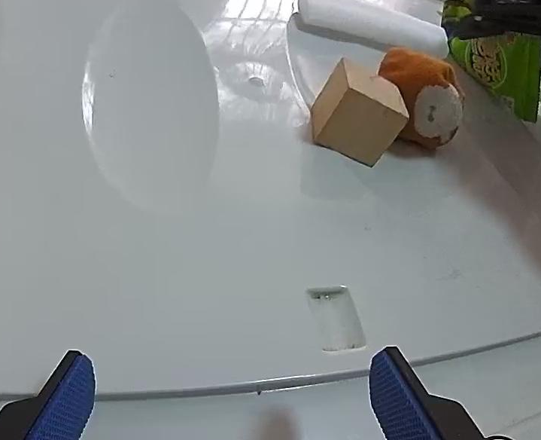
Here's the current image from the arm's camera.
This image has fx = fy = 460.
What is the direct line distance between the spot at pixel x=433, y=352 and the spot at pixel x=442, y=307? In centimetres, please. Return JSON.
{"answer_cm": 2.4}

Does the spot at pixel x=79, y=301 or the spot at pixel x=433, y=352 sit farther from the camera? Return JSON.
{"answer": "spot at pixel x=433, y=352"}

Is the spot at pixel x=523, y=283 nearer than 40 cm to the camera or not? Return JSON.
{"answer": true}

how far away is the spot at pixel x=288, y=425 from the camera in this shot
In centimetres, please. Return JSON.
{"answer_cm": 14.0}

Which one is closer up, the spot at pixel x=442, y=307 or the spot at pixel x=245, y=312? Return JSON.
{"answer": "spot at pixel x=245, y=312"}

